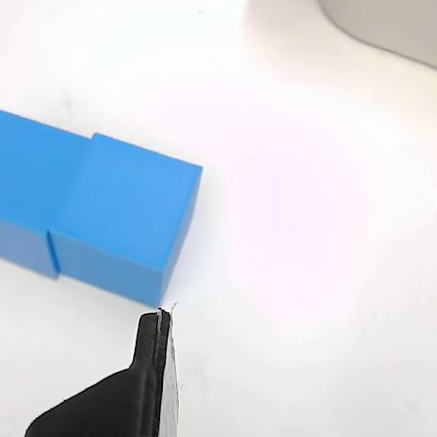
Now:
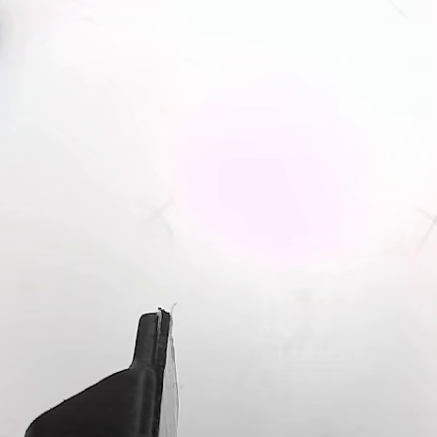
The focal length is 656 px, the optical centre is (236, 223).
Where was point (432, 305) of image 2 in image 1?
out of view
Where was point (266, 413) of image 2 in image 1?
out of view
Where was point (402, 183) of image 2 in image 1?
[392, 374]
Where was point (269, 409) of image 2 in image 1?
out of view
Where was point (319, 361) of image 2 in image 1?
out of view
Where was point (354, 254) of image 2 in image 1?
[342, 424]
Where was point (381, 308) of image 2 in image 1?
out of view
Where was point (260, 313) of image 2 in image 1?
out of view
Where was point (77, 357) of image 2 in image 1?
out of view
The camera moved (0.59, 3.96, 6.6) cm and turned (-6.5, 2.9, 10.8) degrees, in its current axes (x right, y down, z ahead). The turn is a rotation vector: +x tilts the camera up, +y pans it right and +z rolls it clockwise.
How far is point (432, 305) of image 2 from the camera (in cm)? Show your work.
Same point in image 1: out of view, so can't triangulate
Depth ≈ 22.6 cm
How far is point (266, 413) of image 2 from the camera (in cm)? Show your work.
Same point in image 1: out of view, so can't triangulate
Depth ≈ 20.6 cm
